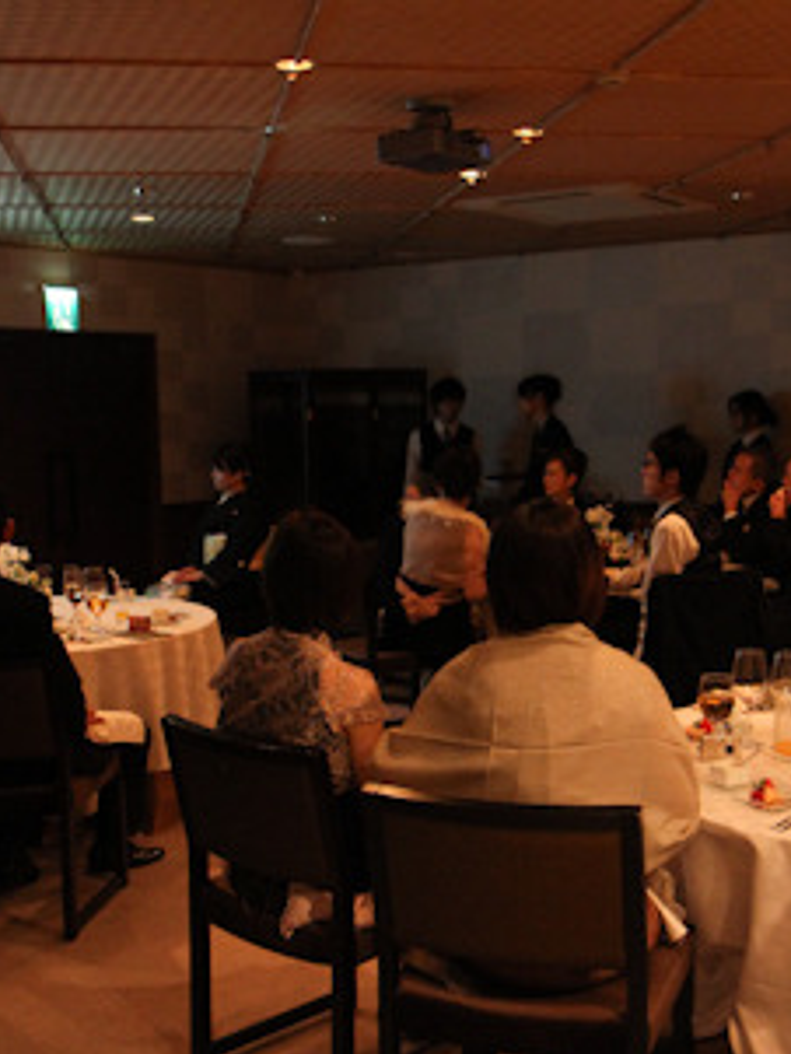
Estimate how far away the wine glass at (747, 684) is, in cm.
325.2
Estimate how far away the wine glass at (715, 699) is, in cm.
299.2
